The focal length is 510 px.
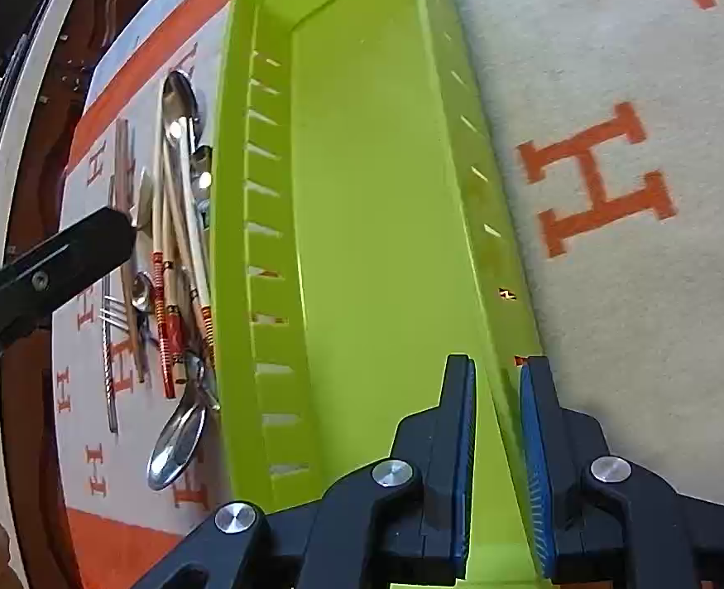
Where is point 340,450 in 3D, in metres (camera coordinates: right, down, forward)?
(-0.011, 0.064, 0.205)

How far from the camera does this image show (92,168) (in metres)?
0.48

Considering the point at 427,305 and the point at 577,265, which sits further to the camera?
the point at 427,305

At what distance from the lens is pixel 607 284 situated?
14.5cm

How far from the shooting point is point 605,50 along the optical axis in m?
0.15

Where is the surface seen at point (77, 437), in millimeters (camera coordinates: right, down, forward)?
(-280, 137, 420)

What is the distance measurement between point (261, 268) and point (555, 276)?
0.12 meters

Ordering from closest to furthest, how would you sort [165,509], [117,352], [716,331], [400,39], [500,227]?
[716,331] < [500,227] < [400,39] < [165,509] < [117,352]

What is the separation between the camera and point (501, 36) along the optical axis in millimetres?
183

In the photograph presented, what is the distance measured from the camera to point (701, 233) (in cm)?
12.7

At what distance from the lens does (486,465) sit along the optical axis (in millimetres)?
163

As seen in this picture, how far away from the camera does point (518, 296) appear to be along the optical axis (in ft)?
0.48

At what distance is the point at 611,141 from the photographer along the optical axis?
0.15m

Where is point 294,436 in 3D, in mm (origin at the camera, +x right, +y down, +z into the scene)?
(-29, 58, 205)

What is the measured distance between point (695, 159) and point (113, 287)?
40.1 cm

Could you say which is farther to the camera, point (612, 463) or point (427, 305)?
point (427, 305)

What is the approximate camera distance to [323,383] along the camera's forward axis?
0.21 metres

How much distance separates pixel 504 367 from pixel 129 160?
394 mm

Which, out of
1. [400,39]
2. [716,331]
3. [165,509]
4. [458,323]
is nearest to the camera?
[716,331]

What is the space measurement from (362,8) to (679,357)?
0.728 ft

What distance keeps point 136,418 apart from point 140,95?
28.7cm

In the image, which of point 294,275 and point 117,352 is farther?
point 117,352

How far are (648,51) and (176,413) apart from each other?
0.934 feet
